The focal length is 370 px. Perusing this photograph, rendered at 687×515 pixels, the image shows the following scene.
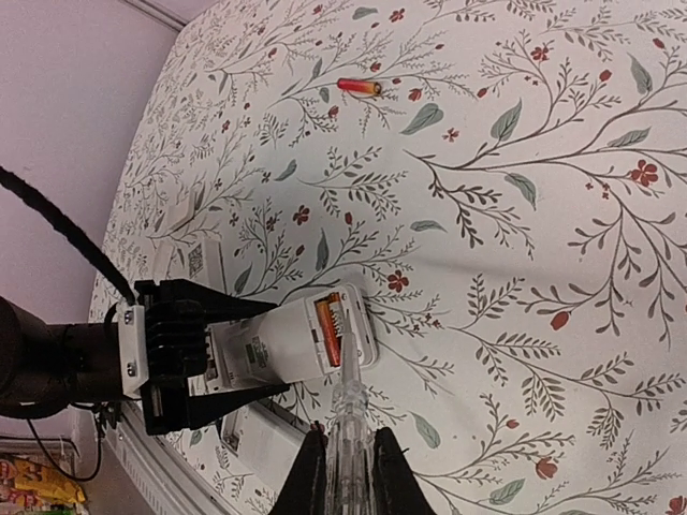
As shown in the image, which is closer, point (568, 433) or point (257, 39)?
point (568, 433)

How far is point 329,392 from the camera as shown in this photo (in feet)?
0.794

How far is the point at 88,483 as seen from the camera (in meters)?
0.535

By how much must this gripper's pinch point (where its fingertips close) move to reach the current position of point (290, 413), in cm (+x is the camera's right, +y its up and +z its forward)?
(-4.3, -6.7, 16.4)

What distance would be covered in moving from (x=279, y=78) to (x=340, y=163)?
6.24 inches

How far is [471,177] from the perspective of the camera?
212mm

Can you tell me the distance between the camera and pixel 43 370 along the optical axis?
0.507ft

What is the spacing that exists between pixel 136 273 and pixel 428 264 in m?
0.443

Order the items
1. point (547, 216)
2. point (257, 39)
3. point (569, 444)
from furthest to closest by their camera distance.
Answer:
point (257, 39) → point (547, 216) → point (569, 444)

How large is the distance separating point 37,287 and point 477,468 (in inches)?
31.35

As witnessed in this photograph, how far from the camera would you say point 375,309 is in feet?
0.768

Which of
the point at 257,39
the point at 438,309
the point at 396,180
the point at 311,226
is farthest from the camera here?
the point at 257,39

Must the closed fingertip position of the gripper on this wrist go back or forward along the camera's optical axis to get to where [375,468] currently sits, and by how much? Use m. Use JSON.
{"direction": "back", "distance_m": 0.022}

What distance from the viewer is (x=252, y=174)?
1.135 ft

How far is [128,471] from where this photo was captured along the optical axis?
1.360 ft

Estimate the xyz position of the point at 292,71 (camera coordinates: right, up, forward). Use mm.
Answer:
(-55, 193, 349)

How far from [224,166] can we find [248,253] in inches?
4.78

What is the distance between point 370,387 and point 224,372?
13.5 centimetres

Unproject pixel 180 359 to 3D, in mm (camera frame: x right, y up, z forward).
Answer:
(-72, -45, 145)

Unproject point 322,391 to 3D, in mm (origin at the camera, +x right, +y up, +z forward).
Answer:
(-16, -95, 245)

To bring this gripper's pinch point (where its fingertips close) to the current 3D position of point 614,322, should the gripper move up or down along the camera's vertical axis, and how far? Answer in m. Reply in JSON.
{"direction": "up", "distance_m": 0.019}

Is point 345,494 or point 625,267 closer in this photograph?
point 345,494

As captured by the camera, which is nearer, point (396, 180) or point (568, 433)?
point (568, 433)

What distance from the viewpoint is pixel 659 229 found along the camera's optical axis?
0.459ft

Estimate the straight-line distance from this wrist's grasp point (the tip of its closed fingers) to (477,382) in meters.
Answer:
0.118

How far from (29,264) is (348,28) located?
2.335 ft

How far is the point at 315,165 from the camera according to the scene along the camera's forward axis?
0.294m
